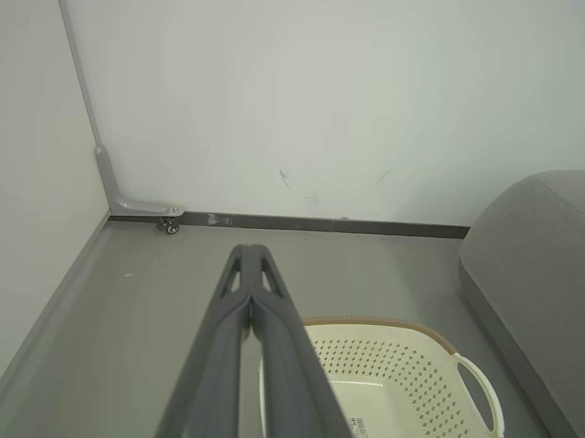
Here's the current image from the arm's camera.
### Which one is farther, camera-wise: the spot at 447,420 or the spot at 210,31?
spot at 210,31

### From the camera's point of view, is the spot at 368,392 or the spot at 339,154 farther away?
spot at 339,154

### How far back from the lens is the spot at 164,188 in meters? No need to be exact. Digits only.
0.80

### From where this photo was taken, how far away is the spot at 304,206 in meters? No need to be exact. Digits only.
0.87

### Along the viewing direction, how far away is the spot at 287,46 in meters? No need to be exact. Digits only.
0.63

### So how far is the spot at 304,206 from the spot at 339,154 in meters? No need to be exact. Digits only.
0.18

